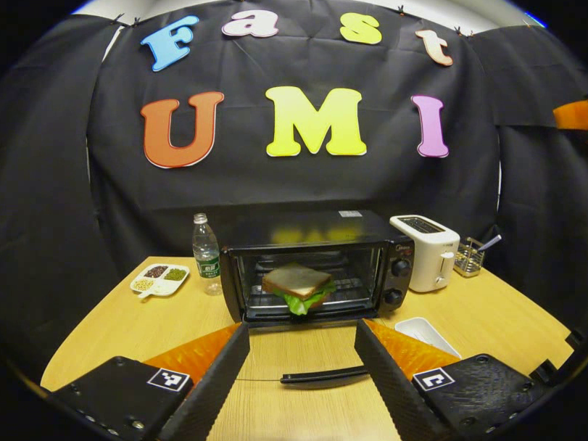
Q1. If you stretched a string from the spot at x=175, y=236 straight to the spot at x=411, y=141, how long would it be? Give it in inches. Leave out the unit.
A1. 35.9

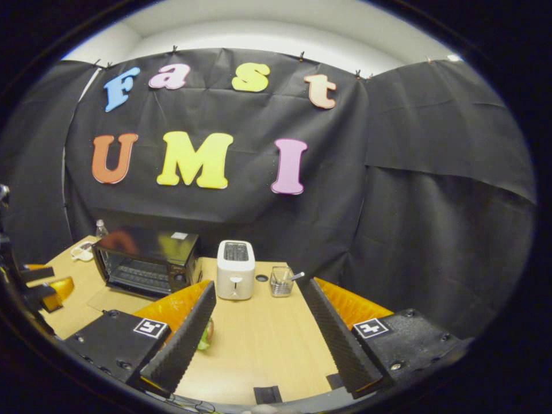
Q2. If you stretched a string from the spot at x=283, y=117 straight to the spot at x=179, y=123, how long would it be? Give it in inches. Leave out the unit.
A2. 20.1

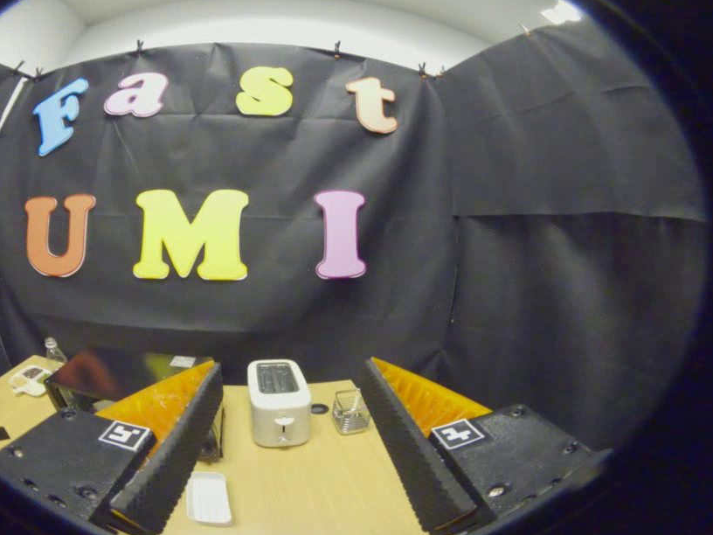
Q3. If you stretched a string from the spot at x=211, y=277 straight to the spot at x=510, y=283, how long would it be? Give it in inches. Leave out the unit.
A3. 35.0

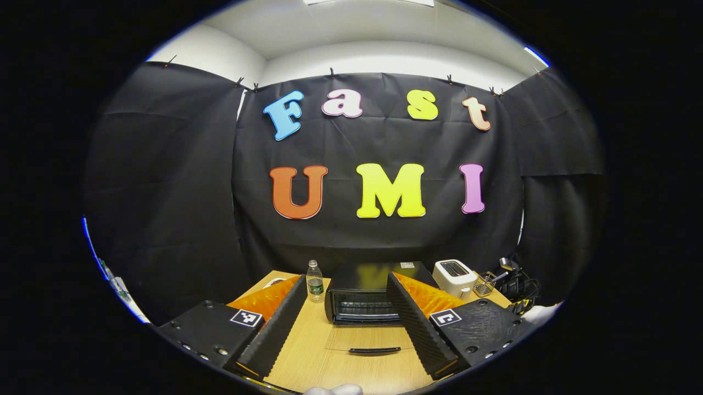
Q4. If you stretched a string from the spot at x=412, y=327 straight to the spot at x=391, y=234, how long would it be? Give it in inches. Leave out the unit.
A4. 29.2

